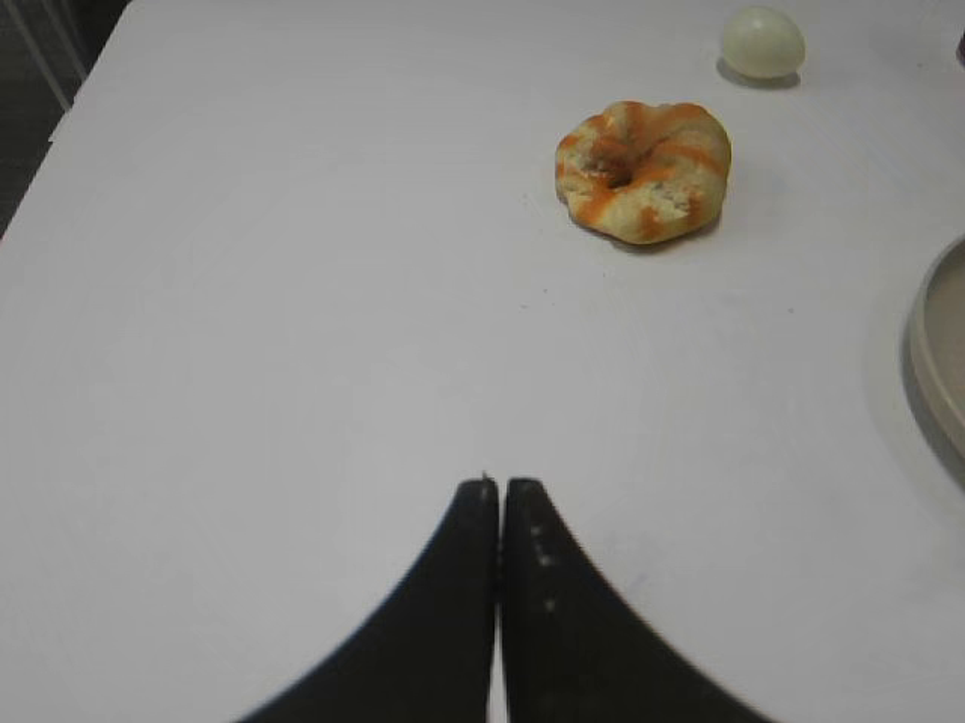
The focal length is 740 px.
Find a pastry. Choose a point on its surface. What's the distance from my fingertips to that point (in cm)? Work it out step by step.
Where the fingertips would meet: pixel (496, 532), depth ≈ 12.0 cm
Pastry: pixel (646, 167), depth ≈ 41.2 cm
Forward = object depth - fingertip depth = 41.2 - 12.0 = 29.2 cm
Right of the fingertips ≈ 8.8 cm
Down from the fingertips ≈ -12.5 cm
Distance = √(forward² + right² + down²) = √(29.2² + 8.8² + (-12.5)²) = 33.0 cm
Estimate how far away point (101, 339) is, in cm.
37.3
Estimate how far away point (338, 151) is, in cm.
46.2
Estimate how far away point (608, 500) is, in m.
0.318
